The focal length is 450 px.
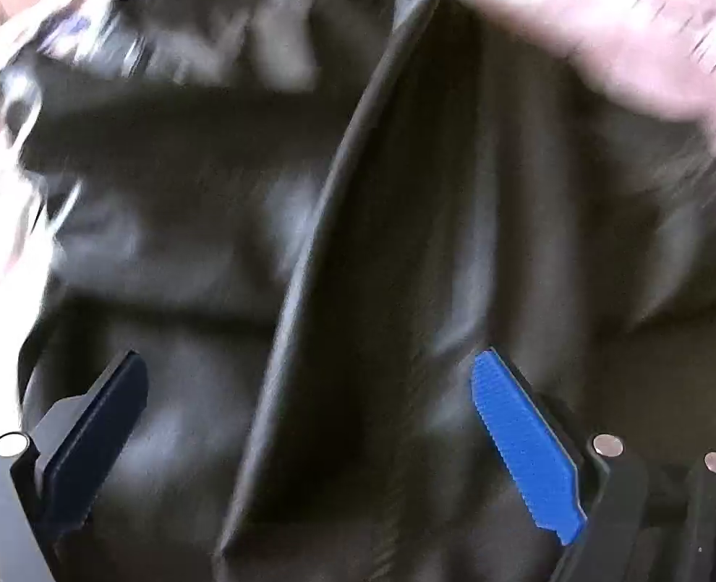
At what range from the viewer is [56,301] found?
213 mm

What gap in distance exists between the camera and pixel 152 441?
190mm

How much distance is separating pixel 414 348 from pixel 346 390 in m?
0.038

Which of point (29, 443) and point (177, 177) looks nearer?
point (29, 443)

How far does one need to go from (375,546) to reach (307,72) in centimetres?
30.7

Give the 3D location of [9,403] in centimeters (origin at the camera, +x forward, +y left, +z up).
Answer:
(19.8, 20.2, -7.6)

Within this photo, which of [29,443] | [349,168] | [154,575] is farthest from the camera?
[349,168]

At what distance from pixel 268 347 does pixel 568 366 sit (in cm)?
14.8

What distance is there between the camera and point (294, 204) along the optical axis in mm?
247

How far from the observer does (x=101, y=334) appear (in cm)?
21.1

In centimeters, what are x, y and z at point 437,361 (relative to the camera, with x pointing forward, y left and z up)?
(21.0, -3.8, -3.4)

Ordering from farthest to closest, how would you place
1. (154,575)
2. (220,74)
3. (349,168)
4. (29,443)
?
(220,74), (349,168), (154,575), (29,443)

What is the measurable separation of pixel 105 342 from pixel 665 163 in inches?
14.76

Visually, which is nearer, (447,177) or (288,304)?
(288,304)

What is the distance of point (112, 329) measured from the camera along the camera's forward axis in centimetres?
21.3

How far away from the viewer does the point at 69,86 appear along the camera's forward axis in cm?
23.2

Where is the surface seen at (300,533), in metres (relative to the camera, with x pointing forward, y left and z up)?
(0.176, 0.022, -0.109)

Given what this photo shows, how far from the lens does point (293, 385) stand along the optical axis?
0.629 feet

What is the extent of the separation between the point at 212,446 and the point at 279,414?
3.8 cm

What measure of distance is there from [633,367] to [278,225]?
212 mm

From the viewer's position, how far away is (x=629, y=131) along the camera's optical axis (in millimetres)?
263

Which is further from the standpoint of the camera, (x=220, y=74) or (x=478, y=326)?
(x=220, y=74)

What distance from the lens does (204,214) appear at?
0.804ft
